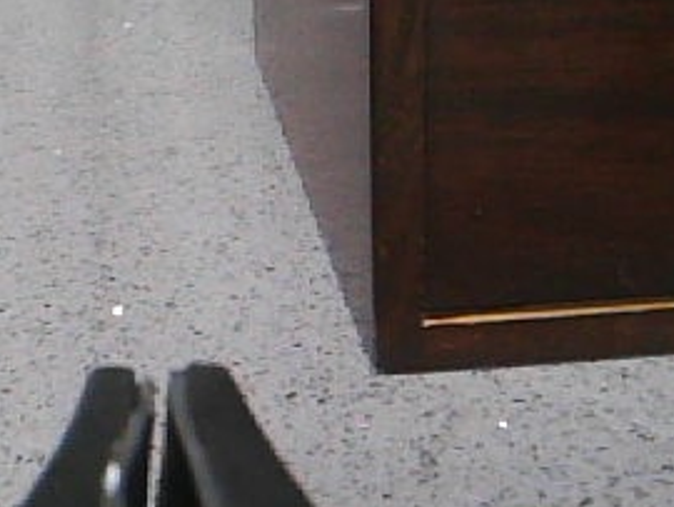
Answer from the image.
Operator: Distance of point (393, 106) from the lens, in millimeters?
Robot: 278
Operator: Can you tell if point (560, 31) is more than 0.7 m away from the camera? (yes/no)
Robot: No.
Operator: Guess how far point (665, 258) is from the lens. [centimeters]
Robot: 30.8
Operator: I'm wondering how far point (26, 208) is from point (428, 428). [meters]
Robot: 0.166
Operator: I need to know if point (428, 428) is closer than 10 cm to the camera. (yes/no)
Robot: No.
